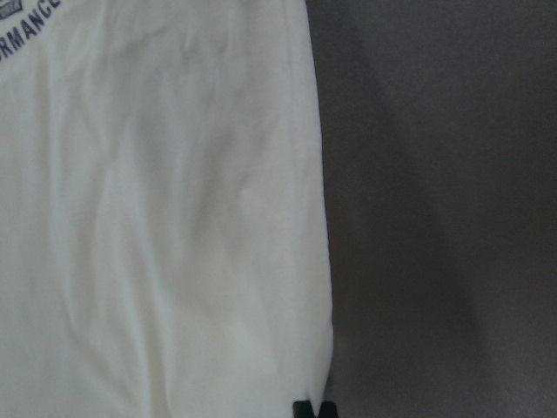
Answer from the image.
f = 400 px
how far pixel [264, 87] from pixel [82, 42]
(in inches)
It comes to 3.8 in.
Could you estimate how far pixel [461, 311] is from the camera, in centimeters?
17.7 cm from the camera.
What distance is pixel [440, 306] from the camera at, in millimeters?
Pixel [440, 306] sits about 179 mm away.
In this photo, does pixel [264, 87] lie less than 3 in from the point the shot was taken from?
no
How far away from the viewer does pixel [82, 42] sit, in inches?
Its depth is about 7.8 in.
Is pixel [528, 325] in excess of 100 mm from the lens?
yes
